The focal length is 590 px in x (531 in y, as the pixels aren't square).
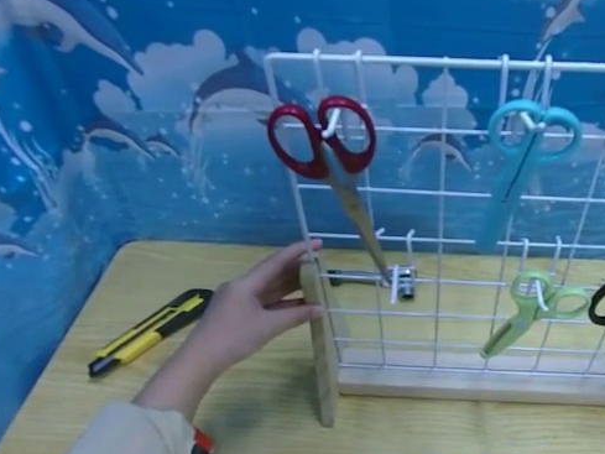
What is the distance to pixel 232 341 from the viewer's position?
44.4 centimetres

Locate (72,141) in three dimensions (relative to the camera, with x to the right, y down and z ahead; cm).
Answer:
(-24.5, -9.9, 72.9)

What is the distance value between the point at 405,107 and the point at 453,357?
28.2 cm

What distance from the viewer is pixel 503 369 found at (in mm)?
540

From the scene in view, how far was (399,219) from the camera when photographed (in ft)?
2.33

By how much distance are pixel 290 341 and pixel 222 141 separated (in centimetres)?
25.0

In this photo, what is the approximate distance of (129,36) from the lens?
2.098 feet

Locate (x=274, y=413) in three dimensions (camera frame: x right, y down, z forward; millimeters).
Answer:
(-29, 204, 580)

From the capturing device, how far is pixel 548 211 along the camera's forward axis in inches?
25.27

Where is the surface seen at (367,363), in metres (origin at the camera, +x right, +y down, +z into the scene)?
(0.063, 0.150, 0.572)

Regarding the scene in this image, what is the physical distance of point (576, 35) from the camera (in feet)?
1.68

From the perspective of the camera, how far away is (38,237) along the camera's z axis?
65.4 cm

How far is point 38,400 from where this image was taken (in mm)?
640

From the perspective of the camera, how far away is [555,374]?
527 mm

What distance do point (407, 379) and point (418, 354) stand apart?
30 mm

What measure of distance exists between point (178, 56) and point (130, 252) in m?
0.28

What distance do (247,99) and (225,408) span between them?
0.35 metres
